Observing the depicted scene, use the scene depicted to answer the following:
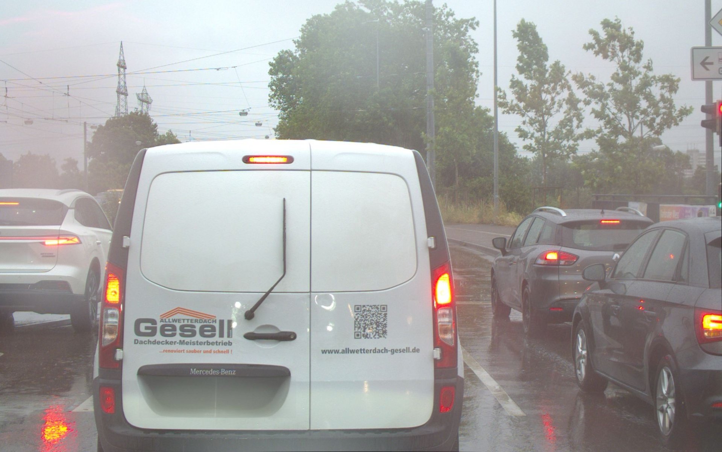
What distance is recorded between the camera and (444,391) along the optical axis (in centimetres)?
581

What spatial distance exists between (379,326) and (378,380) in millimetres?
242

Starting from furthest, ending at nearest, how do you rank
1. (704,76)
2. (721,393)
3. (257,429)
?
(704,76) → (721,393) → (257,429)

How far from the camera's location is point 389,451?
5742 mm

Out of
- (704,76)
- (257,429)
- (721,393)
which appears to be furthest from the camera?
(704,76)

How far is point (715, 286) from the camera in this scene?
744 cm

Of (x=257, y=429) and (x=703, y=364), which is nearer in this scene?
(x=257, y=429)

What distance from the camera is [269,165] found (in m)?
5.83

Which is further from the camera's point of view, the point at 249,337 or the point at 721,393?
the point at 721,393

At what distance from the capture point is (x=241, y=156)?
5867mm

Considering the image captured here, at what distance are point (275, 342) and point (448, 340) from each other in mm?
784

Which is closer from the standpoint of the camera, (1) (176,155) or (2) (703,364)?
(1) (176,155)

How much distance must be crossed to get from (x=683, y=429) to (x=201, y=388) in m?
3.32

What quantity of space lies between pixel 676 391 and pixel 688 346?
41 cm

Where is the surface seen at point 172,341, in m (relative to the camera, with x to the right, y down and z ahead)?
(-0.83, 0.53, 5.76)

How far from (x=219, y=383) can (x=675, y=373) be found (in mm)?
3217

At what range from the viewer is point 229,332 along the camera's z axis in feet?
18.9

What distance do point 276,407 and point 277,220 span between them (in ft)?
2.71

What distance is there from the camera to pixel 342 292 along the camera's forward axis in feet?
19.0

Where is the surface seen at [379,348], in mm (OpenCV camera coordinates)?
(95, 566, 5791)

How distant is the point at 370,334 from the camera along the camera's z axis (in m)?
5.78

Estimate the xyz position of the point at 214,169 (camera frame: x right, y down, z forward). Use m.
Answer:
(-0.65, -0.23, 5.84)

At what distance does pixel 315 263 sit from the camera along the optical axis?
227 inches
